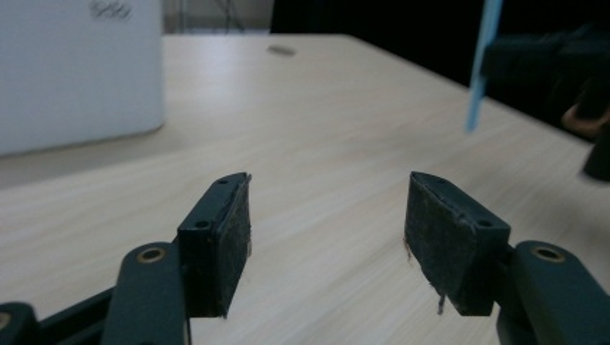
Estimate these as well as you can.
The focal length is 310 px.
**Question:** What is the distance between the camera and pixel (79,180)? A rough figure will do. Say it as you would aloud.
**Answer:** Eight inches

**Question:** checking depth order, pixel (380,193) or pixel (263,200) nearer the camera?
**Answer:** Pixel (263,200)

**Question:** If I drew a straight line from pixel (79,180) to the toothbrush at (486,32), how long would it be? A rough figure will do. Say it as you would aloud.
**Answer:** Eleven inches

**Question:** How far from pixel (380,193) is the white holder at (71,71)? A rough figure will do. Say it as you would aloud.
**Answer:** Nine inches

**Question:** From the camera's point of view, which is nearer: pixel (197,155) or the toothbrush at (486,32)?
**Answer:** The toothbrush at (486,32)

